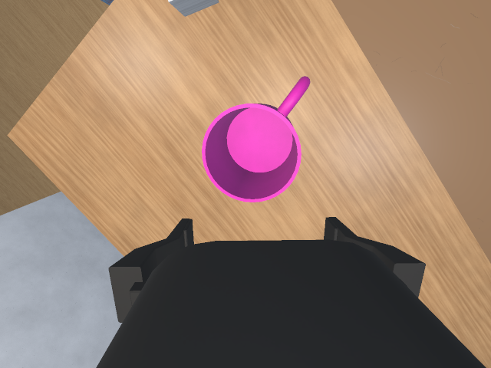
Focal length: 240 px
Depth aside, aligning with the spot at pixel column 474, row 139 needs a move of 236 millimeters to the right and 48 millimeters up.
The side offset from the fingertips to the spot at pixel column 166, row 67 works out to 96 millimeters to the left.
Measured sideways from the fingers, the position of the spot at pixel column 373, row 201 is 147 millimeters to the right.
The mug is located 152 millimeters from the end effector's fingertips.
